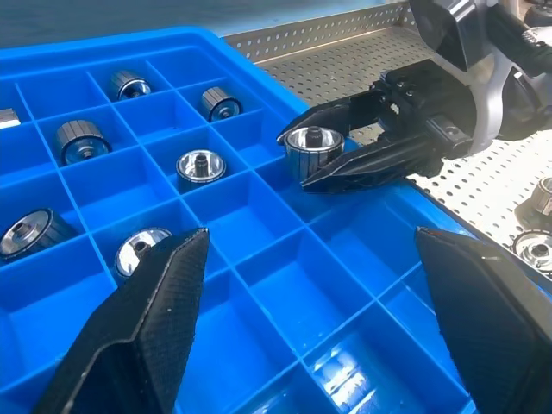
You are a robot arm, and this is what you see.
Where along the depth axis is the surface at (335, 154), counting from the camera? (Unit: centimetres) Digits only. 18.7
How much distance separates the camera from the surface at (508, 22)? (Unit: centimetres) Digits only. 14.5
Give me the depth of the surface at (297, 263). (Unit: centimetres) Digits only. 21.5
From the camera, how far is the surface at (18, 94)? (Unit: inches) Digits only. 9.7
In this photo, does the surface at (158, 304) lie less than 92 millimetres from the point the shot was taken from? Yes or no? yes
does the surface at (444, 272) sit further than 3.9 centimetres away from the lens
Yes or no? yes
